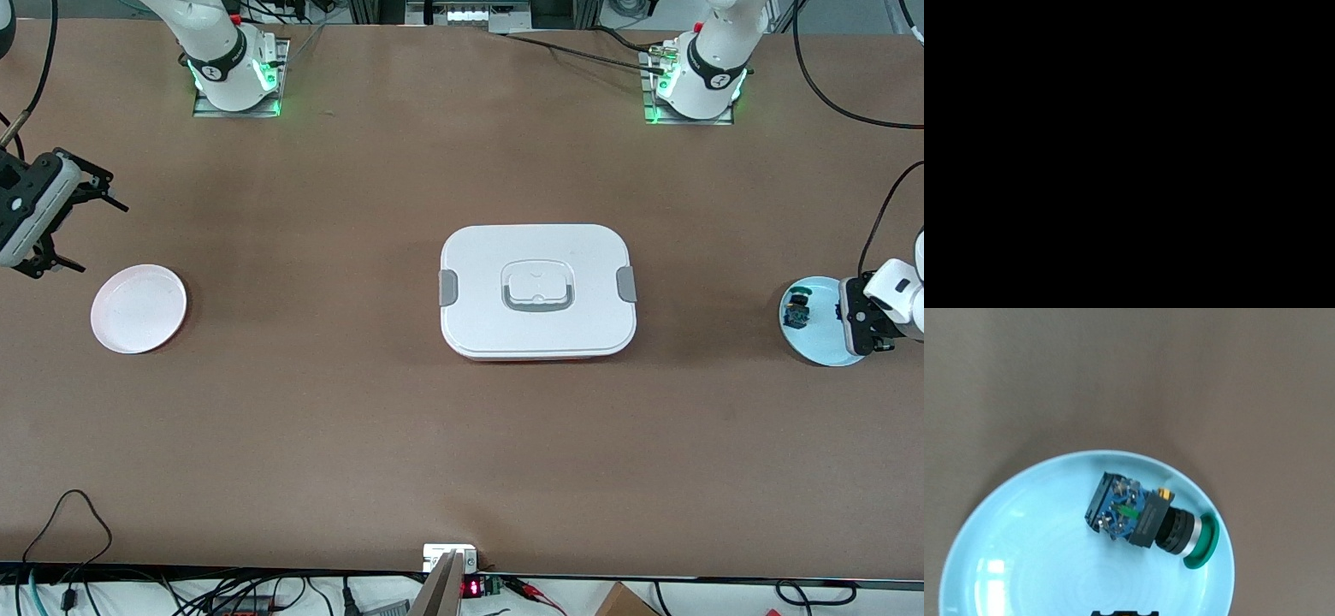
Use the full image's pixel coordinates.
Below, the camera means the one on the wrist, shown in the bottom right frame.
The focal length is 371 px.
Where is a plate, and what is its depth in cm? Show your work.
Pixel: (1030, 571)
Edges: (939, 584), (1230, 544)
Size in the image = √((1230 - 939)² + (584 - 544)²) = 294 px
Actual size ≈ 17.6 cm
Distance = focal length · actual size / size in the image = 371 · 17.6 / 294 = 22.2 cm
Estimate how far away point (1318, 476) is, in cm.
28.2
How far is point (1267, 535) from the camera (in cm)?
28.0
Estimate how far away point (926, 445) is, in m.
0.202
